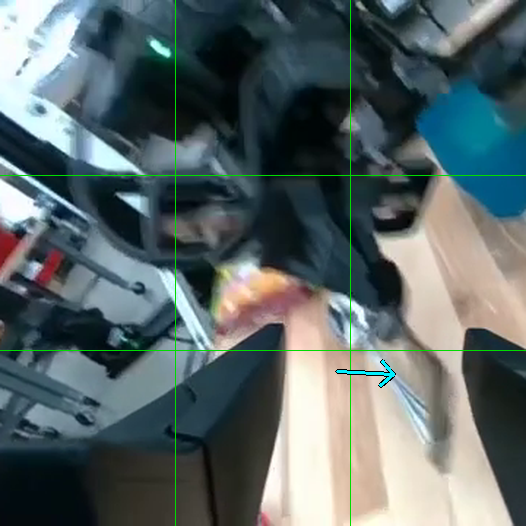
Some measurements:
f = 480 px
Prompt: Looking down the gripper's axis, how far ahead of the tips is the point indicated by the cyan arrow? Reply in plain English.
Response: Looks like 218 millimeters.

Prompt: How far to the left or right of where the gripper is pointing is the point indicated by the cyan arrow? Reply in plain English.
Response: It's 37 millimeters right.

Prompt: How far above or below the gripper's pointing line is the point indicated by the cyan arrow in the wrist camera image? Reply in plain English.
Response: That's 152 millimeters down, gripper frame.

